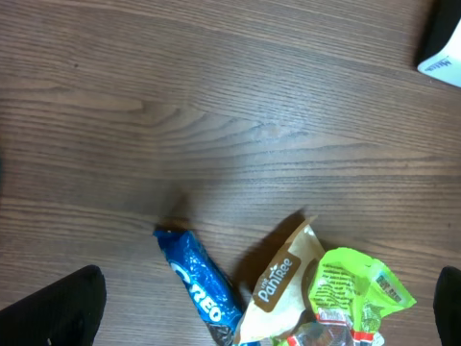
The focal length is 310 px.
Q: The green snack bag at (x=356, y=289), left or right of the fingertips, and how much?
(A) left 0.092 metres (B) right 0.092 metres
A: (B)
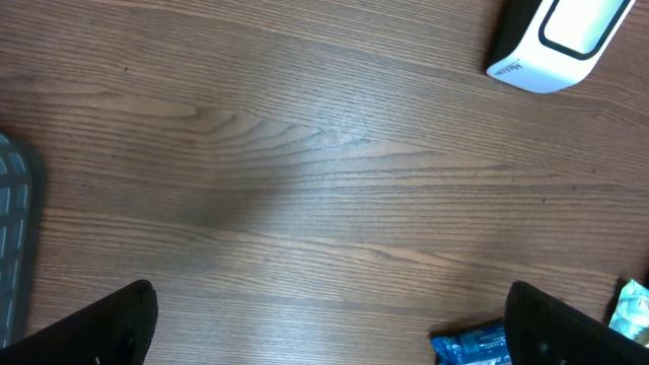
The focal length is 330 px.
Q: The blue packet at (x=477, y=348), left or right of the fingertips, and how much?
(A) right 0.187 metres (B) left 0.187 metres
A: (A)
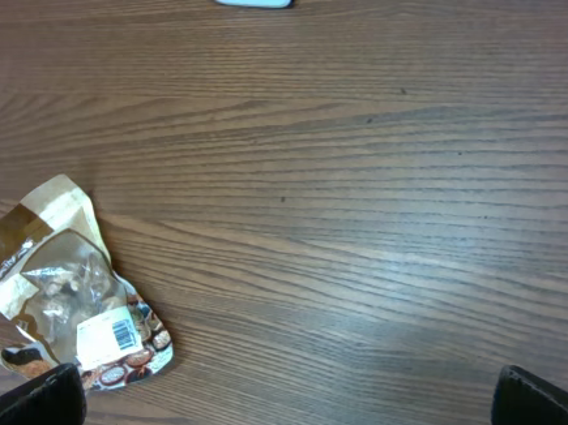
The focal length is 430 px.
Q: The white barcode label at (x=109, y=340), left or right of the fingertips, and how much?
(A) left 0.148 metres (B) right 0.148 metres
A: (A)
